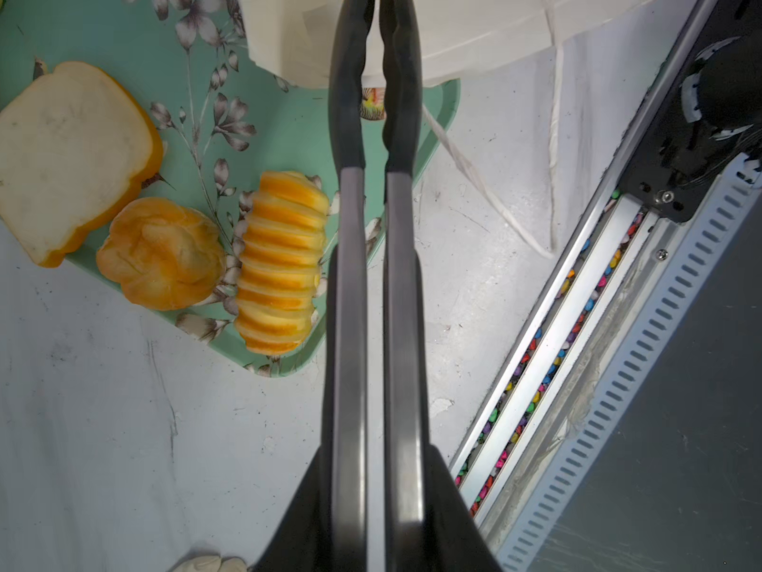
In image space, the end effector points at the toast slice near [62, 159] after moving up.
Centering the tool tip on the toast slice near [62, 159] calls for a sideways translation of 25.4cm left.
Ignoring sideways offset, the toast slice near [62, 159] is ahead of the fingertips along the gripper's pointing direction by 21.7cm.
